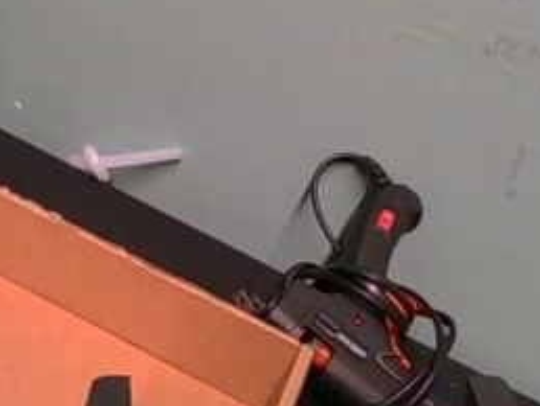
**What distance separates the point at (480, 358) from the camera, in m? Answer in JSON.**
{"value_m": 0.437}

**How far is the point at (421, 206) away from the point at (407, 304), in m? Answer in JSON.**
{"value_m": 0.052}

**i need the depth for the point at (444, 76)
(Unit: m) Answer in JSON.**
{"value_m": 0.386}

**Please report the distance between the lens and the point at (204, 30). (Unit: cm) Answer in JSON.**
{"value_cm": 41.2}

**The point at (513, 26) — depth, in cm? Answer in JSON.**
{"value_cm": 36.9}

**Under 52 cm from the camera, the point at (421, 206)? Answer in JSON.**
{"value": true}

